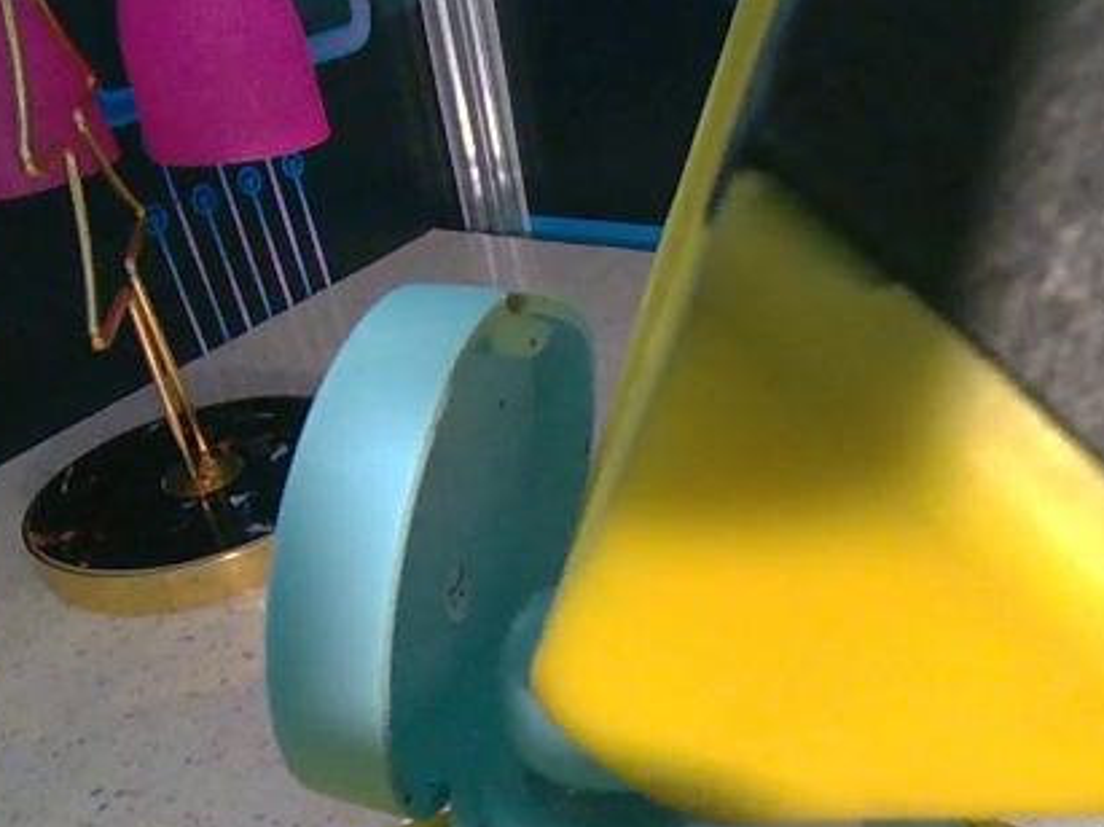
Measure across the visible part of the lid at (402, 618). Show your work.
True span: about 3.6 cm
Edges: (357, 801), (485, 287)
Span in pixels = sqrt((485 - 357)^2 + (801 - 287)^2) = 530 px
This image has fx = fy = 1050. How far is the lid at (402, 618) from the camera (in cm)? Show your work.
Depth = focal length * true span / span in pixels = 1050 * 3.6 / 530 = 7.1 cm
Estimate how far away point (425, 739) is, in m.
0.07
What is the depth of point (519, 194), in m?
0.83
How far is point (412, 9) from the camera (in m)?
0.74
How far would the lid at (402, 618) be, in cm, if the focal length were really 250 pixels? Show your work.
Depth = focal length * true span / span in pixels = 250 * 3.6 / 530 = 1.7 cm
